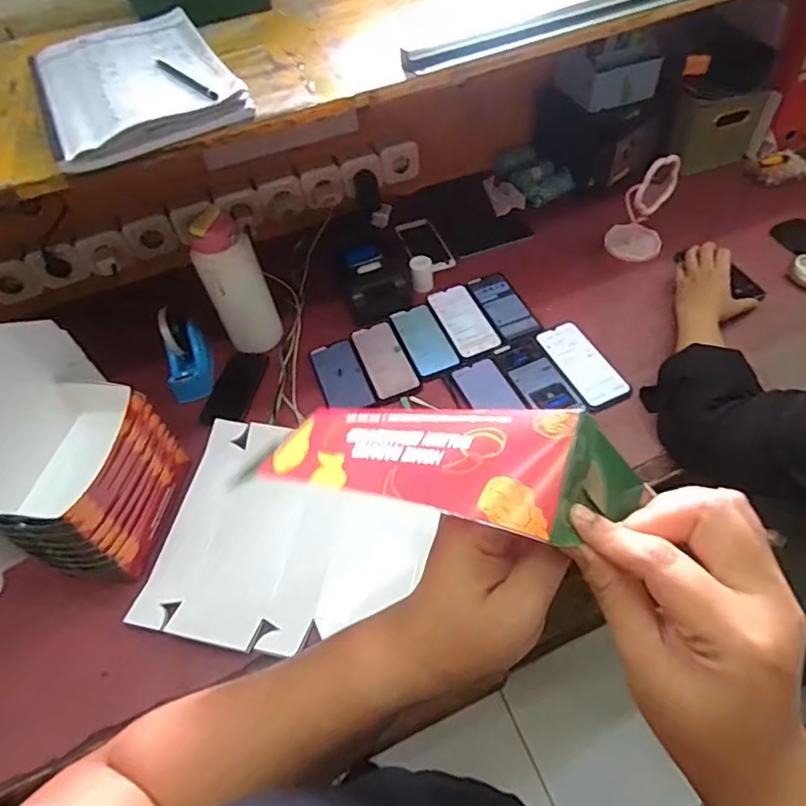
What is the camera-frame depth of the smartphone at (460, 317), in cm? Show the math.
Opposite edges: (445, 289), (484, 353)
True size across the view ≈ 12.9 cm
Size in the image = √((484 - 445)² + (353 - 289)²) = 75 px
Focal length ≈ 550 px
Distance from the camera = focal length × true size / size in the image = 550 × 12.9 / 75 = 94.6 cm
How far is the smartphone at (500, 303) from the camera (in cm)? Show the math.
Opposite edges: (482, 277), (524, 336)
True size across the view ≈ 12.8 cm
Size in the image = √((524 - 482)² + (336 - 277)²) = 72 px
Distance from the camera = focal length × true size / size in the image = 550 × 12.8 / 72 = 97.8 cm
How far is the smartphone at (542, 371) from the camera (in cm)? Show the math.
Opposite edges: (517, 339), (568, 408)
True size across the view ≈ 13.4 cm
Size in the image = √((568 - 517)² + (408 - 339)²) = 86 px
Distance from the camera = focal length × true size / size in the image = 550 × 13.4 / 86 = 85.7 cm
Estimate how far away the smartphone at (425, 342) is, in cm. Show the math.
Opposite edges: (409, 309), (442, 374)
True size across the view ≈ 12.3 cm
Size in the image = √((442 - 409)² + (374 - 309)²) = 73 px
Distance from the camera = focal length × true size / size in the image = 550 × 12.3 / 73 = 92.7 cm
